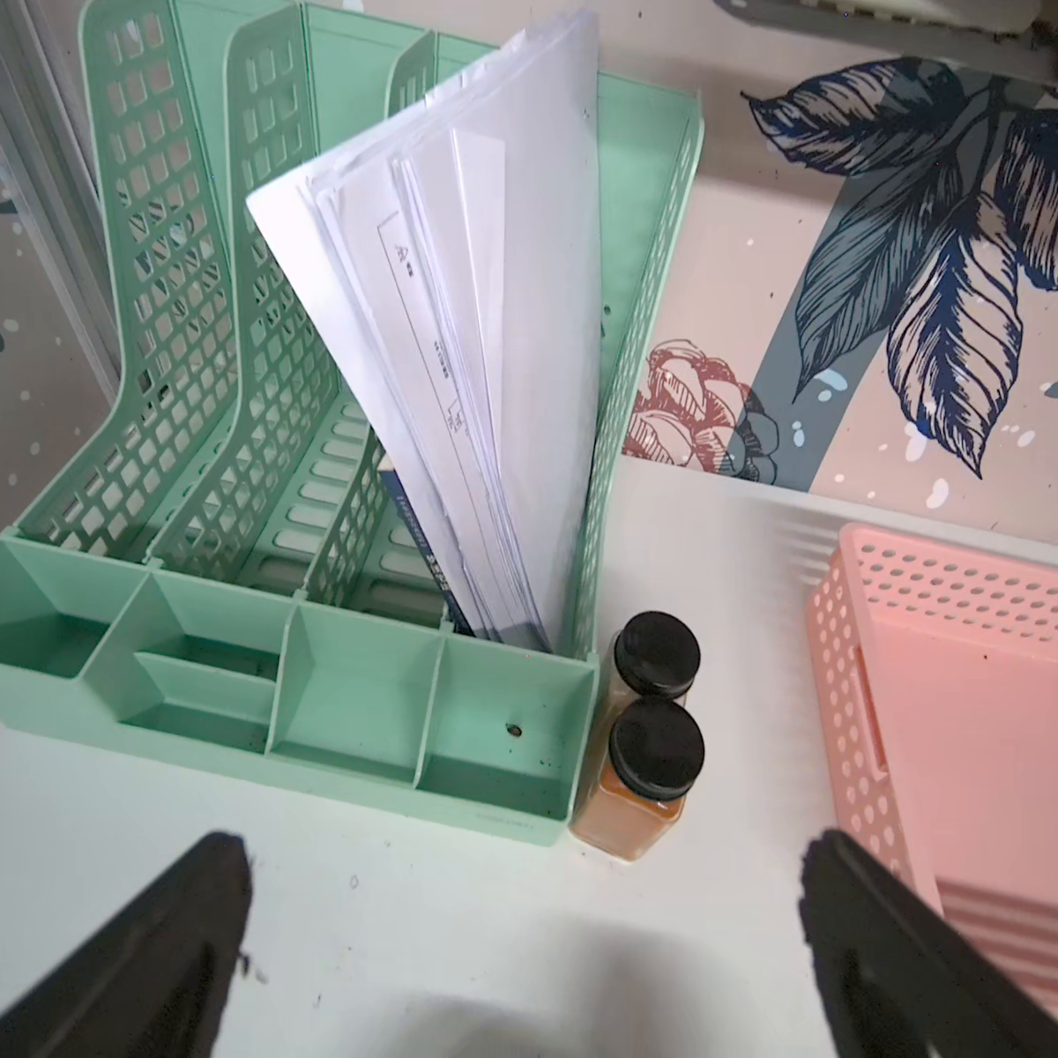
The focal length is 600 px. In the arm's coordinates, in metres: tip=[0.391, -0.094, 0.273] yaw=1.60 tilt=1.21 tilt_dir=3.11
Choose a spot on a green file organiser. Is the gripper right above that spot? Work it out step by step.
Green file organiser: pixel (258, 696)
Where the gripper would land: (447, 1011)
Offset right in the image ≈ -0.116 m
Offset up in the image ≈ 0.124 m
Image right, in the arm's axes = (cos(yaw), sin(yaw)) = (cos(1.60), sin(1.60)) = (-0.029, 1.000)
Image up, in the arm's axes = (-sin(yaw), cos(yaw)) = (-1.000, -0.029)
Move = offset right × image right + offset up × image up = -0.116 × (-0.029, 1.000) + 0.124 × (-1.000, -0.029) = (-0.121, -0.120) m
Target = tip + move = (0.391, -0.094) + (-0.121, -0.120) = (0.270, -0.214) m
Length of the move = √((-0.121)² + (-0.120)²) = 0.170 m
Lined up (within 0.02 m)? 0.170 ≥ 0.02, so no
